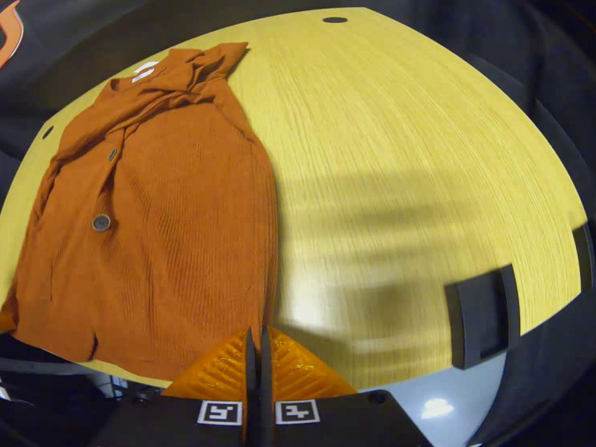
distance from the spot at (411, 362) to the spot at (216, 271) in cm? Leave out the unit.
16.6
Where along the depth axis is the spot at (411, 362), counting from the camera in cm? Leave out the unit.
14.4
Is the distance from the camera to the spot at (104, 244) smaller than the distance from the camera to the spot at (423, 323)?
no
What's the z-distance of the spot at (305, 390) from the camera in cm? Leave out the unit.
8.3
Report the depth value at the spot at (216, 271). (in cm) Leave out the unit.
18.3
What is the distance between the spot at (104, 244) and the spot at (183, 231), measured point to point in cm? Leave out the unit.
9.4
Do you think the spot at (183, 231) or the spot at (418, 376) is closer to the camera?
spot at (418, 376)
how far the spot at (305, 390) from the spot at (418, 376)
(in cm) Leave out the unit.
11.3
